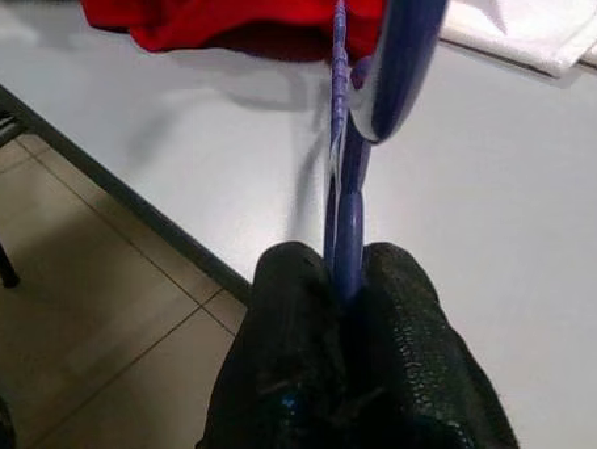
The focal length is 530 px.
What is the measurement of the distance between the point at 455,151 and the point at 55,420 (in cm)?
83.0

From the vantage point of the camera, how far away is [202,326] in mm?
944

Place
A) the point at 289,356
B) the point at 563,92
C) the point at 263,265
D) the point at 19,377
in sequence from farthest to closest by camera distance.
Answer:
the point at 19,377 > the point at 563,92 > the point at 263,265 > the point at 289,356

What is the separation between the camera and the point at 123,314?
0.943 m

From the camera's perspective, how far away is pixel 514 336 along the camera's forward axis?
0.556 ft

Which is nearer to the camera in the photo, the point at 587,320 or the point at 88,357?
the point at 587,320

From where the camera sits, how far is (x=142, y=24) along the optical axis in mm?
257

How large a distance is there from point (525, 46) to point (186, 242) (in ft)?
0.691

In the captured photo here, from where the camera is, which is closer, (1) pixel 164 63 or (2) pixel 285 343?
(2) pixel 285 343

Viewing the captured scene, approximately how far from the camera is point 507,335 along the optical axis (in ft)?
0.556

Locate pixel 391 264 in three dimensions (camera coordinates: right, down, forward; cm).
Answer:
(1.4, 0.6, 8.2)

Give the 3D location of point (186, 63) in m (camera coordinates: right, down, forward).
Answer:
(-0.052, -0.075, 0.245)

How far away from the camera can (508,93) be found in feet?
0.846

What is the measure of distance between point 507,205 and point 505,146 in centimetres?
3.6

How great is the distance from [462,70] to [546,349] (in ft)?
0.497

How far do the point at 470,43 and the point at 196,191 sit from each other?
7.02 inches

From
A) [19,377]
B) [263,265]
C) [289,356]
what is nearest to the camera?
[289,356]

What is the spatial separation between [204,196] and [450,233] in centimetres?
9.2

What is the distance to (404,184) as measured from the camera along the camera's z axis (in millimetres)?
209

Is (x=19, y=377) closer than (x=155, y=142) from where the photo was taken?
No

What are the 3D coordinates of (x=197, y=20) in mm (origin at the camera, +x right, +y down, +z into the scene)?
(-47, -94, 244)

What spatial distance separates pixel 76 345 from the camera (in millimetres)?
901

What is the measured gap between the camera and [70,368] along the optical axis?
878 millimetres
